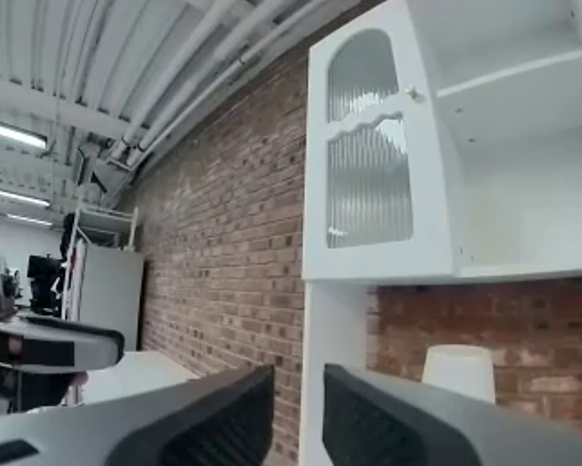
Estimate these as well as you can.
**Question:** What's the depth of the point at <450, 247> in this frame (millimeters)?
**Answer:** 365

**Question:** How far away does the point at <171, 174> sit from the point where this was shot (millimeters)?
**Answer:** 2338

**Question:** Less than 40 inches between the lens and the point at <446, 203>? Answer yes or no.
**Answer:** Yes.

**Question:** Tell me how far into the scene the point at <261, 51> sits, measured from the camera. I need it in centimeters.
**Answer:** 140.3

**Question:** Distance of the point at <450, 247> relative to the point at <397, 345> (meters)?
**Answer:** 0.448

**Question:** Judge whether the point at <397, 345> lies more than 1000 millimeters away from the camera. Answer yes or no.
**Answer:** No.

